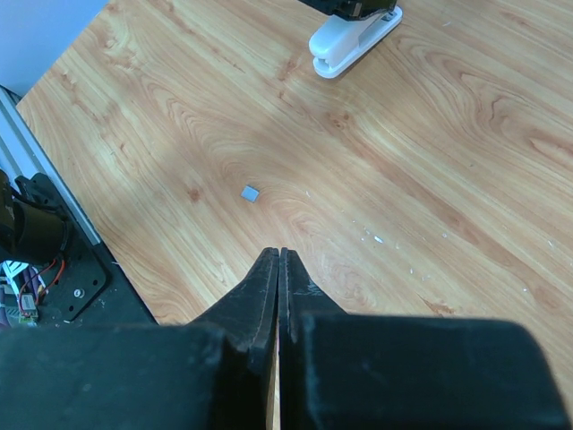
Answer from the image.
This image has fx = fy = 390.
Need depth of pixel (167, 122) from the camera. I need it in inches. Looks like 17.8 inches.
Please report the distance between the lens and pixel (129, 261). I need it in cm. I'd say 41.8 centimetres.
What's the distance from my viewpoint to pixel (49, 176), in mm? Somewhere near 493 millimetres.
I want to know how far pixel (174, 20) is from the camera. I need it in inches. The camera is 19.4 inches from pixel (174, 20).
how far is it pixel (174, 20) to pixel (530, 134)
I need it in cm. Estimated: 43.1 centimetres.
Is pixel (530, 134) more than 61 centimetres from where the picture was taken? No
